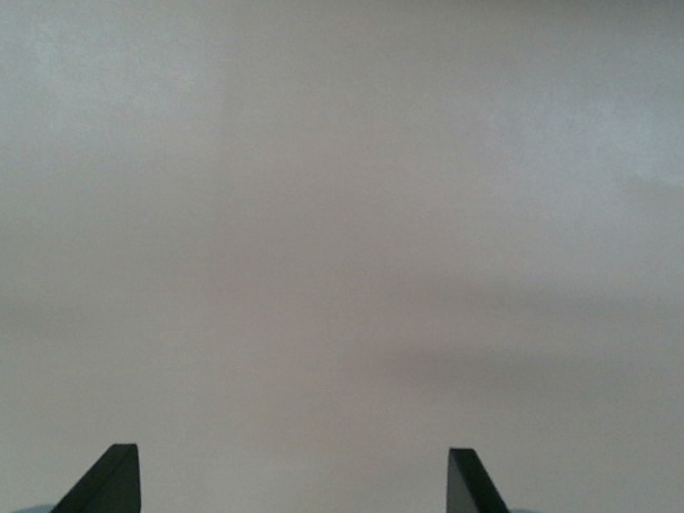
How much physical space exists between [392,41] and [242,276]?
0.305 metres

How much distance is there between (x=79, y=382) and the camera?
613 mm

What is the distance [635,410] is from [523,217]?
29.7 cm

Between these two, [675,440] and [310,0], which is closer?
[310,0]

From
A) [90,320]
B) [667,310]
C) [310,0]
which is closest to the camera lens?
[310,0]

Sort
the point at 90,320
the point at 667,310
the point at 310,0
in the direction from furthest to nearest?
the point at 667,310, the point at 90,320, the point at 310,0

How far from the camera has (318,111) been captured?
57.1 centimetres

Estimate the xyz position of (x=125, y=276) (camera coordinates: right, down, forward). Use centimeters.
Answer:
(-24.7, 2.3, 59.3)

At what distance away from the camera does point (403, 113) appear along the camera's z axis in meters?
0.577

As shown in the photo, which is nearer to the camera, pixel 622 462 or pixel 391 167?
pixel 391 167

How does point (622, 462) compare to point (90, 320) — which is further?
point (622, 462)

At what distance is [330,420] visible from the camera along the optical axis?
25.25 inches

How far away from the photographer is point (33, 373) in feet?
1.993

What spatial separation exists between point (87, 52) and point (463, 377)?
55.9cm

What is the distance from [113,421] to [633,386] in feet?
2.115

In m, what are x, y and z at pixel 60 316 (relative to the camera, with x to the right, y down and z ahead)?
(-0.325, 0.070, 0.597)

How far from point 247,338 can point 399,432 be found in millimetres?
223

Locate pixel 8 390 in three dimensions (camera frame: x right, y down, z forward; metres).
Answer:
(-0.396, 0.159, 0.609)

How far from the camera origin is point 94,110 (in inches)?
21.90

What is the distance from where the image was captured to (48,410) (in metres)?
0.617

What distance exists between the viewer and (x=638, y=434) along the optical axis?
67.1 centimetres

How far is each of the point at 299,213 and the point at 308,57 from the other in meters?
0.167

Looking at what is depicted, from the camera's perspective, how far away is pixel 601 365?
650mm
